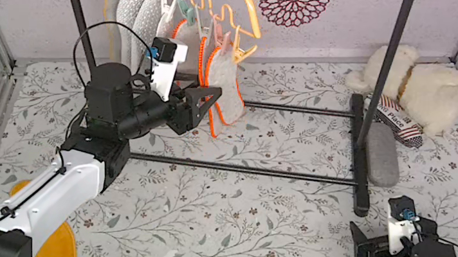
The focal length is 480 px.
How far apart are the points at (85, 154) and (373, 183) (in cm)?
62.9
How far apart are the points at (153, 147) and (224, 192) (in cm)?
19.6
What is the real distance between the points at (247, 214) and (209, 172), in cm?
12.6
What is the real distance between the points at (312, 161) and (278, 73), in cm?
27.3
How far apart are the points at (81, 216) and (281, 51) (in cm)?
65.9
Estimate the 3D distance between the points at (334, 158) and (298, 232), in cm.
20.2
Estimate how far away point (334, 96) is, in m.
1.170
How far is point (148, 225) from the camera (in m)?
0.956
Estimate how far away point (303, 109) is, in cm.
113.3
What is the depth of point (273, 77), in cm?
120.8
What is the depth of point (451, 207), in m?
0.977
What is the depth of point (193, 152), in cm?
106.7
